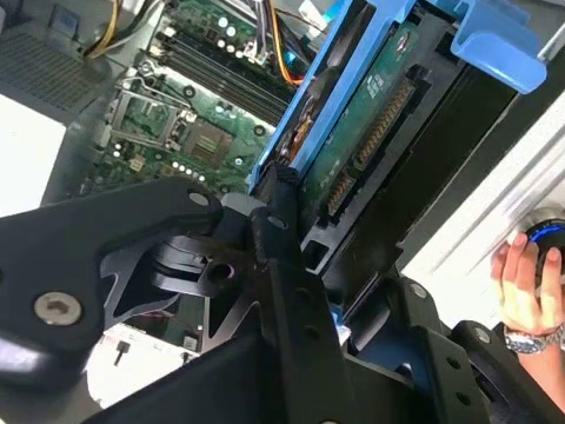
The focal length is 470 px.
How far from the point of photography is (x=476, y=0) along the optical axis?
0.104m

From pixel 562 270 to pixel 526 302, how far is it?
5.1 centimetres

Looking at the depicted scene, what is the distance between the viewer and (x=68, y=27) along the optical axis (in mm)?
423

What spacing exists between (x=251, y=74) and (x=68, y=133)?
167 millimetres

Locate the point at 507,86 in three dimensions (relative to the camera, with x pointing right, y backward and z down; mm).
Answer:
(51, -105, -28)

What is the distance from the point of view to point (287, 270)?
0.309 ft

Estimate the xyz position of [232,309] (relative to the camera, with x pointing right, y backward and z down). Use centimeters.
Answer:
(-1.1, -10.3, 2.2)

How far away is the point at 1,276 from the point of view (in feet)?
0.221

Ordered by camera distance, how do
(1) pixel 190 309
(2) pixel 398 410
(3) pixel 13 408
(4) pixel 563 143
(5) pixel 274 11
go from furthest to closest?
(4) pixel 563 143 → (1) pixel 190 309 → (5) pixel 274 11 → (2) pixel 398 410 → (3) pixel 13 408

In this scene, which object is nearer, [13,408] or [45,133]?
[13,408]

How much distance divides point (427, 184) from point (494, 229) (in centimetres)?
47.6

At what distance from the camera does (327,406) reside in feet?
0.219

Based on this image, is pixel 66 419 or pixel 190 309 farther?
pixel 190 309

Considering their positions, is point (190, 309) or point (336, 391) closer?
point (336, 391)

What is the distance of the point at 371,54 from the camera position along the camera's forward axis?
0.133 m

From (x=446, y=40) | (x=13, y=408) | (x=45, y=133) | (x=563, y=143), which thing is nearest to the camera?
(x=13, y=408)

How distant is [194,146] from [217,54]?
9.5 centimetres

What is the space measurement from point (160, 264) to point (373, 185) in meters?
0.056

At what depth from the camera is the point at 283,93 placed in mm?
431

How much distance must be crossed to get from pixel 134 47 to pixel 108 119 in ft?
0.227

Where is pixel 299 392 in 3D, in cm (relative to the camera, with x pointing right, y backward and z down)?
(0.2, -6.7, 2.6)

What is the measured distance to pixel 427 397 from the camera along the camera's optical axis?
0.083 m

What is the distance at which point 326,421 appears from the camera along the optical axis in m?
0.064
